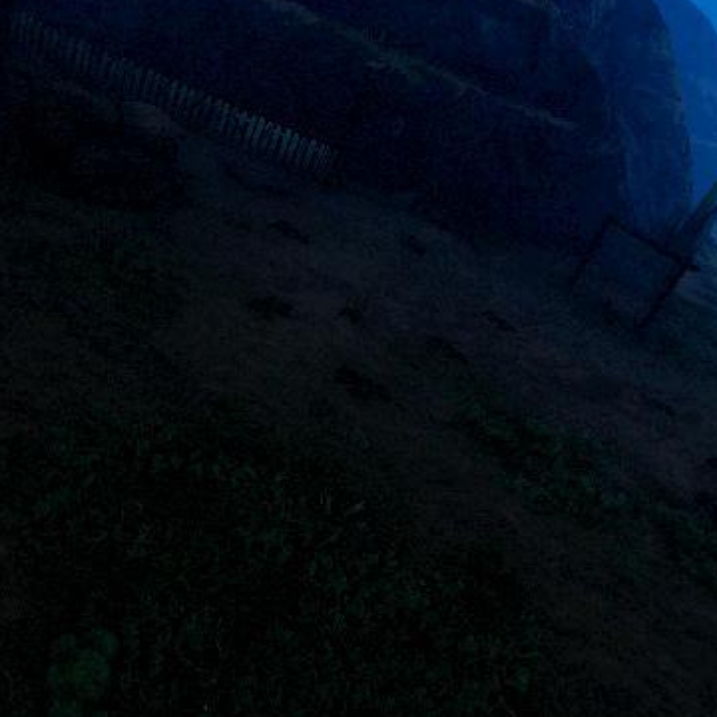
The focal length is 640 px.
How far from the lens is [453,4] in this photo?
21.9 m

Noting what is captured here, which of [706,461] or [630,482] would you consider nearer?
[630,482]

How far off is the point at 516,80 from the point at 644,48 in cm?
2103

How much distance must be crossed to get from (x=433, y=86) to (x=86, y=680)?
19.3 metres

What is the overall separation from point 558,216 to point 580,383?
1170cm

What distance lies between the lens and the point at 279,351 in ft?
27.7

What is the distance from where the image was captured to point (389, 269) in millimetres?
13275

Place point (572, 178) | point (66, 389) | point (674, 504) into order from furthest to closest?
point (572, 178) > point (674, 504) > point (66, 389)

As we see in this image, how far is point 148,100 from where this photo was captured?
686 inches

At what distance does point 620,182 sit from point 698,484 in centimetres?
1649

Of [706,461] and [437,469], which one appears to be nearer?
[437,469]

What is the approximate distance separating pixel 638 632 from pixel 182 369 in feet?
17.8

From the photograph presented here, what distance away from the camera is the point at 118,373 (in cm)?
665

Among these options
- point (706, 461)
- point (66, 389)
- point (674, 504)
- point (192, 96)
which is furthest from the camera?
point (192, 96)

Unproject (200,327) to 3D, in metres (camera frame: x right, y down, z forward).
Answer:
(-2.06, -0.41, 8.06)

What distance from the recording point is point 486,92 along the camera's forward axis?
20.7 metres

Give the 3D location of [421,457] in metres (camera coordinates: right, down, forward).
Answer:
(0.71, 1.15, 7.73)

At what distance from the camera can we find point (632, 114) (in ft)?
125

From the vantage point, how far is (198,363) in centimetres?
744

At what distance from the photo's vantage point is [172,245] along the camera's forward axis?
991 centimetres

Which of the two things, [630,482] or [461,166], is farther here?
[461,166]

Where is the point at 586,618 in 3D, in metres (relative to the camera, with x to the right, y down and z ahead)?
(2.16, 2.48, 6.44)

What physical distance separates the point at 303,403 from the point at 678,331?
14411 millimetres
